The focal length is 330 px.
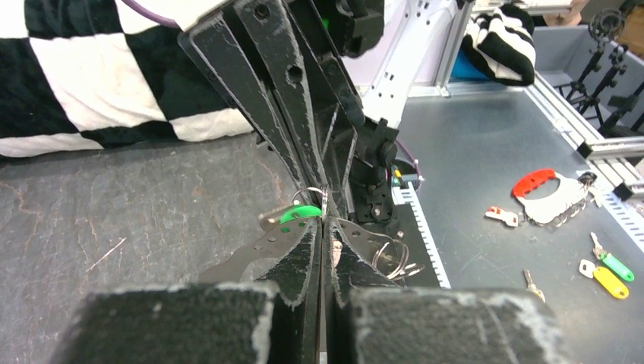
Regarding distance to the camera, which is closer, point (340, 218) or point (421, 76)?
point (340, 218)

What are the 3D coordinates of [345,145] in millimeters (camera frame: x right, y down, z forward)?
(12, -23, 202)

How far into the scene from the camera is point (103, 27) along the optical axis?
19.26 inches

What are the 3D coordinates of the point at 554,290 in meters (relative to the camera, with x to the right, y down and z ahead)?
(0.338, 0.160, 0.483)

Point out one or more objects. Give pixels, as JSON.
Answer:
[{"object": "keyring", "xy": [388, 256]}]

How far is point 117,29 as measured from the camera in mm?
493

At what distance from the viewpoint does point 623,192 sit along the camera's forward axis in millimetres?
591

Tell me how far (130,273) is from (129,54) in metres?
0.339

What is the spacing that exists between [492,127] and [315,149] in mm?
687

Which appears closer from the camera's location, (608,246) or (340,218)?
(340,218)

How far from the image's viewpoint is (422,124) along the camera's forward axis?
0.732 metres

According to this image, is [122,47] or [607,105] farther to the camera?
[607,105]

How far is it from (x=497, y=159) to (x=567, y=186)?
0.425 feet

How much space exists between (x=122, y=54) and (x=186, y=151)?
8.30 inches

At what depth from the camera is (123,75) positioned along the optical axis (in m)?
0.524

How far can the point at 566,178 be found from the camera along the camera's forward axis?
2.051 feet

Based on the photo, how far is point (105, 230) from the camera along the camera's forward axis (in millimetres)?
540

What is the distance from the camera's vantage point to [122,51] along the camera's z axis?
0.505 m
